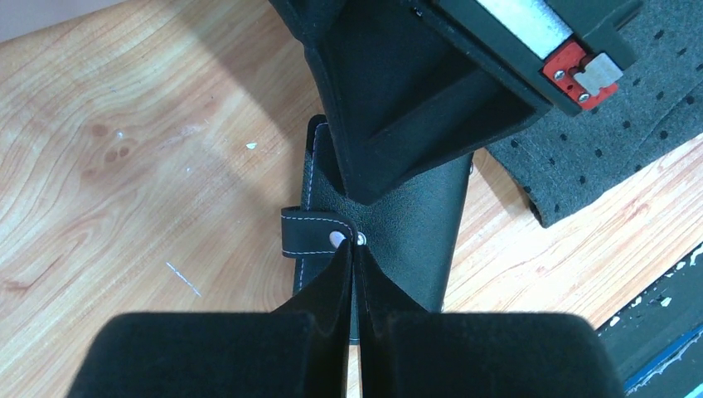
In this image, how far are the gripper's fingertips from the dotted grey cloth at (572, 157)? Measure in millimetres.
121 mm.
